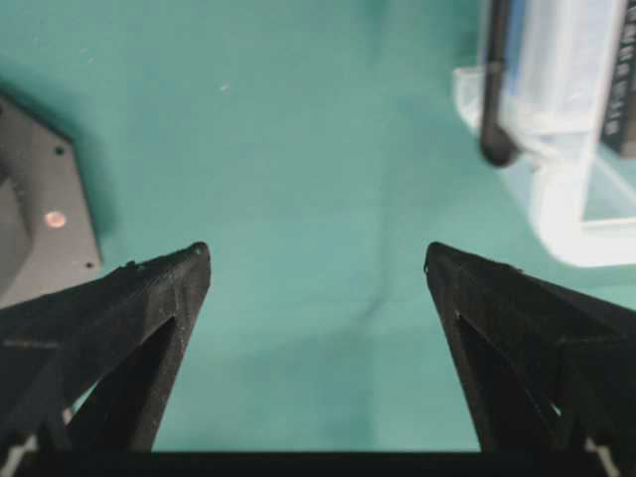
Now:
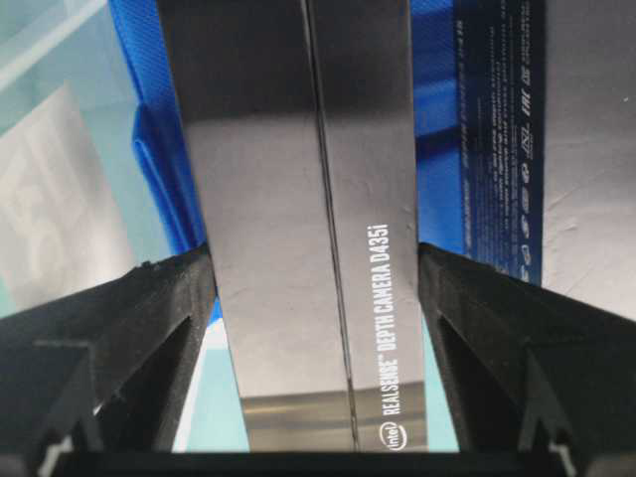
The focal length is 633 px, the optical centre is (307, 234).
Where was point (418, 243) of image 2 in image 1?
on the gripper
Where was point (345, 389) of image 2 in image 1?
out of view
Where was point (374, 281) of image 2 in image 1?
out of view
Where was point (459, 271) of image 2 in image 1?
on the gripper
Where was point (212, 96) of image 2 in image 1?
out of view
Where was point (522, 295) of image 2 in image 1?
on the gripper
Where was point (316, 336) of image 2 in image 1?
out of view
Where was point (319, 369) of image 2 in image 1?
out of view
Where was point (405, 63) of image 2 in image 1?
out of view
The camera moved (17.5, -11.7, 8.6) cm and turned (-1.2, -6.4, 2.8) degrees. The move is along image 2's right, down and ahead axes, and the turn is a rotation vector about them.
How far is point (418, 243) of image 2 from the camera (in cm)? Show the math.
In image 1: it moves with the camera, so can't triangulate
Estimated depth ≈ 15.4 cm
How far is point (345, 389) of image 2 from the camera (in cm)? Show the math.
In image 1: out of view, so can't triangulate
Estimated depth ≈ 16.4 cm
